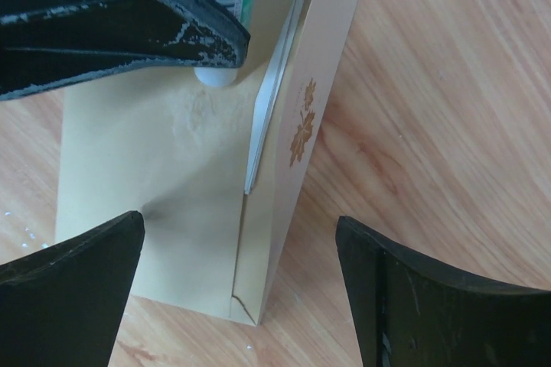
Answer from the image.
Operator: What's the left-right separation from the fingertips to the white cap? Reply in plain English.
Robot: I need to move sideways to line up with the white cap, and the move is 0.8 cm to the left.
Operator: What forward distance along the gripper's pointing direction separates the fingertips from the white cap? Reply in plain English.
Robot: The gripper's remaining advance to be level with the white cap is 2.6 cm.
